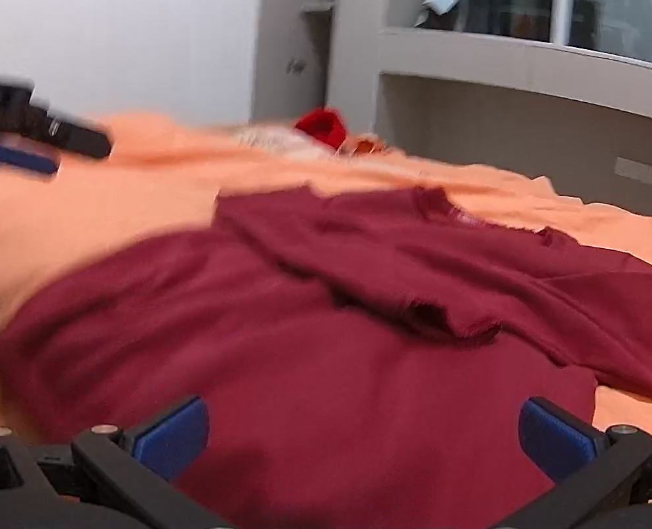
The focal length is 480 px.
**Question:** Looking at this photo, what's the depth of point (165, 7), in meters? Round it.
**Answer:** 1.80 meters

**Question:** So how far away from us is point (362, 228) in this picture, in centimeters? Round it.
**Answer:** 49 centimeters

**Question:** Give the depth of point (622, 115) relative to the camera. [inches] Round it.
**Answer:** 77 inches

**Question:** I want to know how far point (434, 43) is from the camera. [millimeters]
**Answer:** 1928 millimeters

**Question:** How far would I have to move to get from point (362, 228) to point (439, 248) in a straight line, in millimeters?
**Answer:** 80 millimeters

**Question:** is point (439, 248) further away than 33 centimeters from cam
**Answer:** yes

